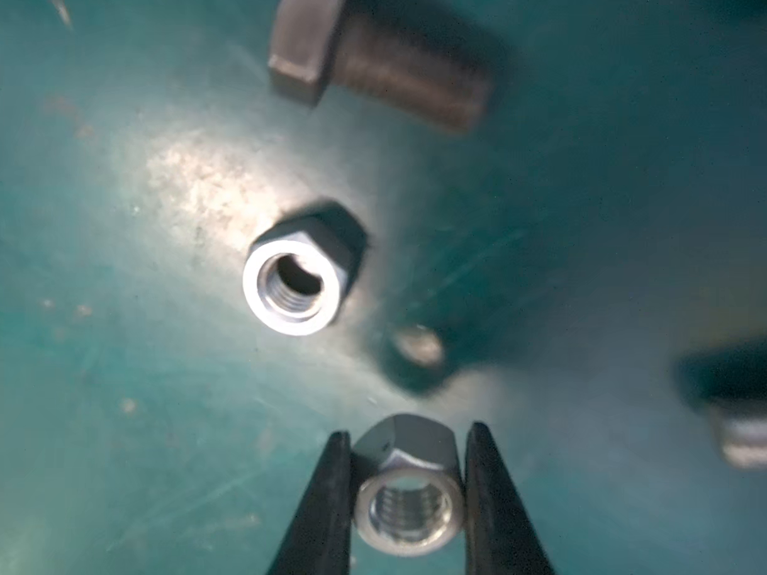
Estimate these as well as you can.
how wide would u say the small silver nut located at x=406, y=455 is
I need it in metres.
Looks like 0.020 m.
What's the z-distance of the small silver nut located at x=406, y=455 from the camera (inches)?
Roughly 3.2 in from the viewpoint.
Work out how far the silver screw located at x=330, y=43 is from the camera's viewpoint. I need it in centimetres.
Somewhere near 7.4 cm.
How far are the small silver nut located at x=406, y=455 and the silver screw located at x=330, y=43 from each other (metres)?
I get 0.072 m.
